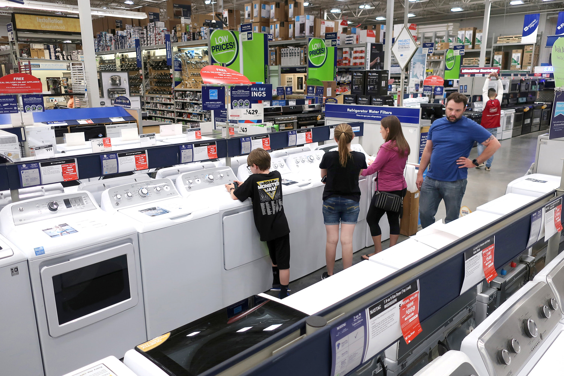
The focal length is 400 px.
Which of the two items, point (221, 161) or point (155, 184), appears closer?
point (155, 184)

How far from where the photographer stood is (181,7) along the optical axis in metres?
14.1

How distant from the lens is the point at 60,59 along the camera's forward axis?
13.1 meters

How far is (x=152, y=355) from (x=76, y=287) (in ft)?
5.69

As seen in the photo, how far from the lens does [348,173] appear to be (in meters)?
3.45

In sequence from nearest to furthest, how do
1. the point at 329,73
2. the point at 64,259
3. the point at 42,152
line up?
the point at 64,259
the point at 42,152
the point at 329,73

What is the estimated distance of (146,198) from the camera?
125 inches

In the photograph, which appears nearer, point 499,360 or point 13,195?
point 499,360

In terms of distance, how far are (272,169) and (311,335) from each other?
3283mm

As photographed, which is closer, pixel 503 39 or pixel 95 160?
pixel 95 160

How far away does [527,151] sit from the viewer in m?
10.4

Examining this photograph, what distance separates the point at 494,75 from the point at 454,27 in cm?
918

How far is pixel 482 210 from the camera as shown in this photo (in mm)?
2113

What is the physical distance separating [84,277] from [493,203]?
243cm

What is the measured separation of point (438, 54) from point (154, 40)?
10.5 meters

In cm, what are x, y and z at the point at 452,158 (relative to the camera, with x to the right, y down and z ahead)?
(150, -26, 354)

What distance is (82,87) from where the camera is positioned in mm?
9414

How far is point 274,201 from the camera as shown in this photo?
3217 millimetres

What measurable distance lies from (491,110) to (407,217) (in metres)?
4.88

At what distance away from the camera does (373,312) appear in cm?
104

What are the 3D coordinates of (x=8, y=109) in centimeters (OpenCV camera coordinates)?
(-377, -108, 556)

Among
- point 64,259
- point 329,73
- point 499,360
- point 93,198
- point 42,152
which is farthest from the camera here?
point 329,73

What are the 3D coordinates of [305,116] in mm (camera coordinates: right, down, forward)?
(555, -1720, 9695)
